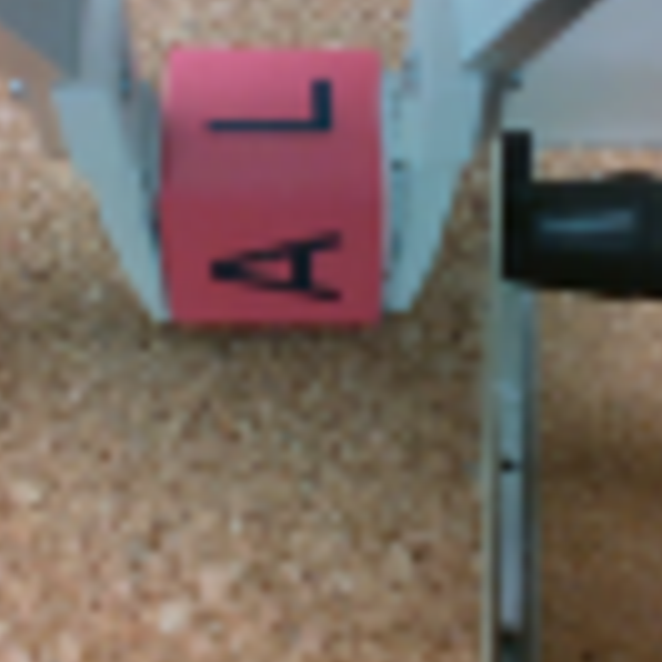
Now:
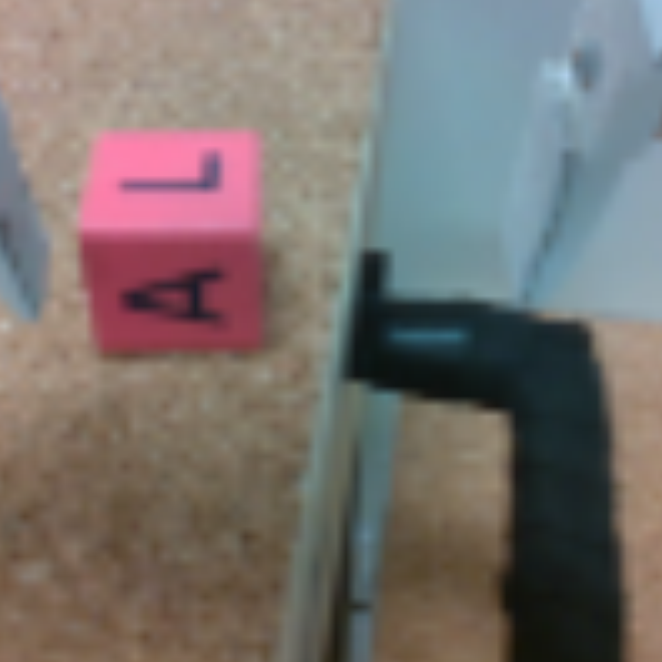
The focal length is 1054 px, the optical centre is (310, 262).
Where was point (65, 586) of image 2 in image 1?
[211, 634]
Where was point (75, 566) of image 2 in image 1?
[220, 606]
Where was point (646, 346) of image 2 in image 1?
out of view
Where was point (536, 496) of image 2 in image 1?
out of view
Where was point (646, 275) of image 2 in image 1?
out of view
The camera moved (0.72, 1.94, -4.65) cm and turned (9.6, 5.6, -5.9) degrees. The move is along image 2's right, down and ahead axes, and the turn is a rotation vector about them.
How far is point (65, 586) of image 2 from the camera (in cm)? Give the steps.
In image 1: (211, 634)
Lens distortion: small
Without the rotation = (211, 634) rotated by (-9.6, -5.6, 5.9) degrees = (42, 836)
Shift in y = 836 - 586 = 250 px
Pixels from centre = 836 - 262 = 574 px
Depth = (focal length × move down - pixels from centre × move ahead) / shift = (1054 × 1.94 - 574 × (-4.65)) / 250 = (2044.76 - (-2669.1)) / 250 = 4713.86 / 250 = 18.9 cm
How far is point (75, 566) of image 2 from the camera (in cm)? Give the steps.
In image 1: (220, 606)
Lens distortion: small
Without the rotation = (220, 606) rotated by (-9.6, -5.6, 5.9) degrees = (56, 804)
Shift in y = 804 - 566 = 238 px
Pixels from centre = 804 - 262 = 542 px
Depth = (focal length × move down - pixels from centre × move ahead) / shift = (1054 × 1.94 - 542 × (-4.65)) / 238 = (2044.76 - (-2520.3)) / 238 = 4565.06 / 238 = 19.2 cm
